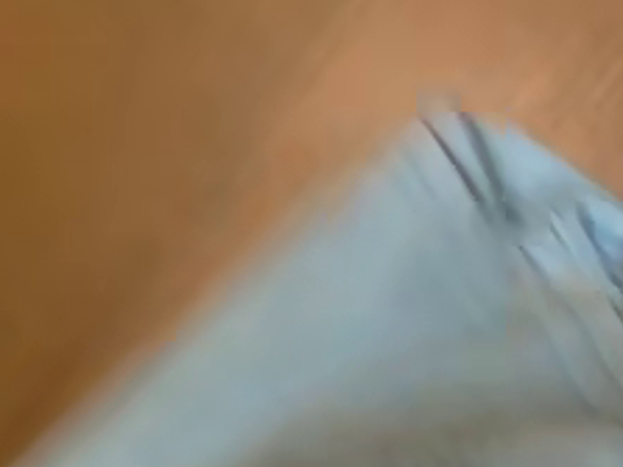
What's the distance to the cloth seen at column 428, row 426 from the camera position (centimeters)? Around 31.0 cm.
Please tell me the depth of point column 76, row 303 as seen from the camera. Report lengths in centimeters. Maybe 35.8 cm.
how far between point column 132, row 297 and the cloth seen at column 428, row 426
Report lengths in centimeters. Close to 12.2 cm.
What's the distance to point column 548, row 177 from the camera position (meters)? Close to 0.304 m.
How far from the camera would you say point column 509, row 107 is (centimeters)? Roughly 31.3 cm from the viewpoint.
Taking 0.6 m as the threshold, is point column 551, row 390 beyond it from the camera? no
